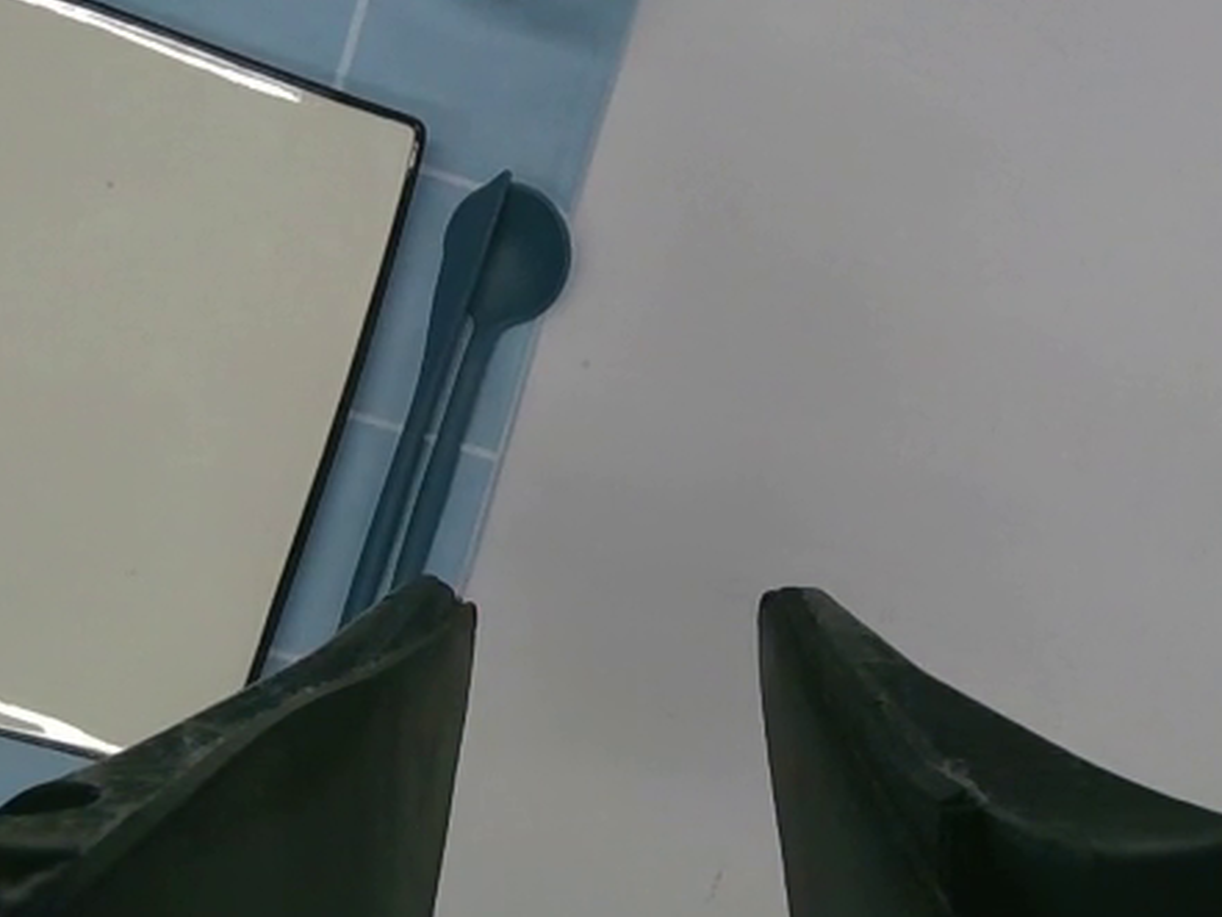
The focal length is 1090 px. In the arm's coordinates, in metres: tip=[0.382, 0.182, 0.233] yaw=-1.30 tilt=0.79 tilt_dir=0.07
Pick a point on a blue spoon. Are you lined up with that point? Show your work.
Blue spoon: pixel (522, 275)
Where the gripper would land if lowered straight down: (490, 453)
Offset right in the picture ~ 0.010 m
Offset up in the picture ~ 0.058 m
Picture right, in the arm's axes = (cos(yaw), sin(yaw)) = (cos(-1.30), sin(-1.30)) = (0.267, -0.964)
Picture up, in the arm's axes = (-sin(yaw), cos(yaw)) = (0.964, 0.267)
Move = offset right * picture right + offset up * picture up = 0.010 * (0.267, -0.964) + 0.058 * (0.964, 0.267) = (0.059, 0.006) m
New position = tip + move = (0.382, 0.182) + (0.059, 0.006) = (0.441, 0.188) m
Distance to move = sqrt(0.059**2 + 0.006**2) = 0.059 m
Lined up (within 0.02 m)? 0.059 >= 0.02, so no
